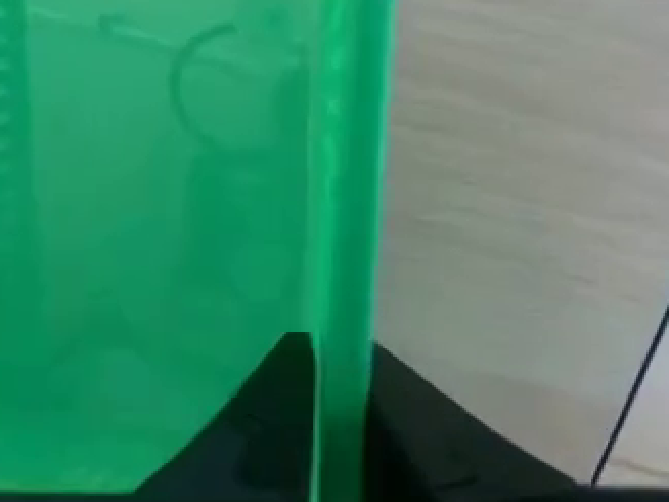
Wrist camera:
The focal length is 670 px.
Prompt: Exercise: find the lateral displacement from the fingertips to the green basket at pixel [5, 242].
Response: 3.3 in left or so.

Prompt: How far back from the lens is the green basket at pixel [5, 242]?
Response: About 7.6 in from the camera.

